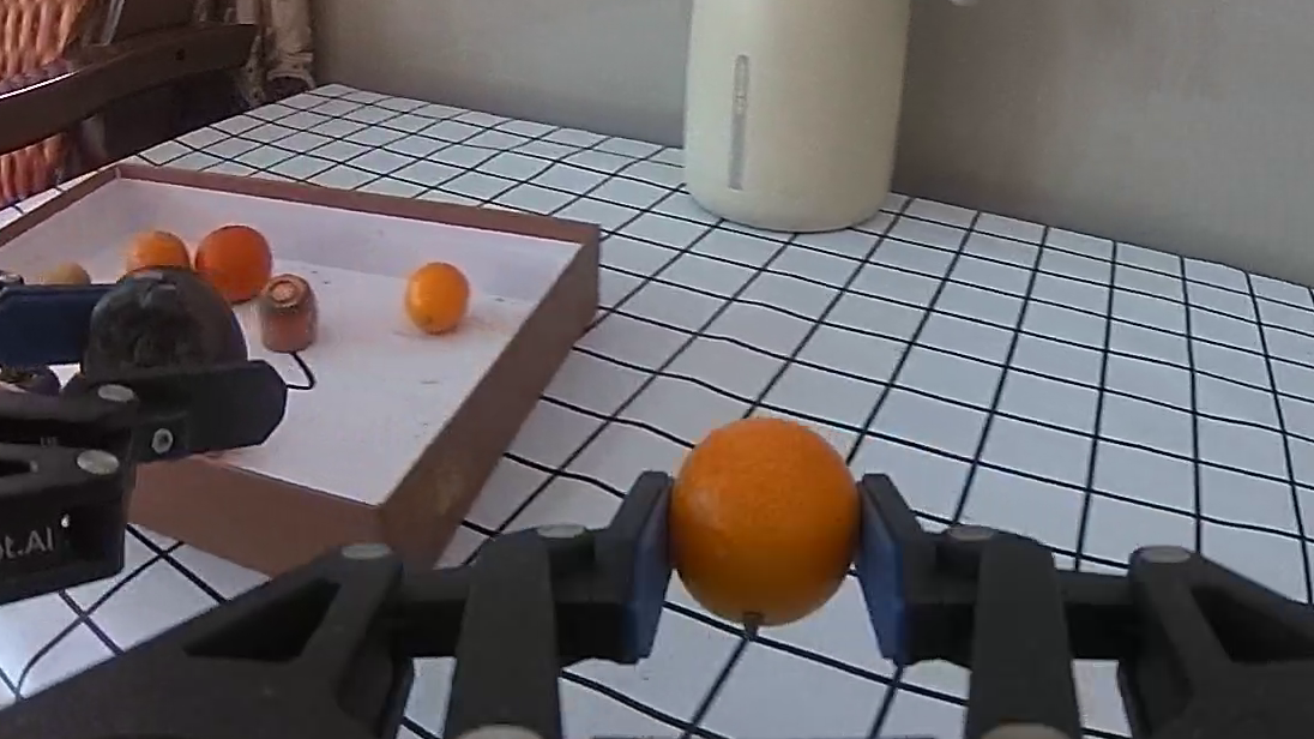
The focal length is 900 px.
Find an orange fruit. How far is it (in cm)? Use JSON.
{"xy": [764, 505], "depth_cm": 11.3}
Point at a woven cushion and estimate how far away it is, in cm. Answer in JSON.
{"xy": [31, 1], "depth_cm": 65.5}
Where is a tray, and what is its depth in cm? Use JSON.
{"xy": [398, 424], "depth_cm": 33.5}
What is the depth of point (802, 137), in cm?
50.0
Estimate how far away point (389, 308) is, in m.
0.41
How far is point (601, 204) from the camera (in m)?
0.56
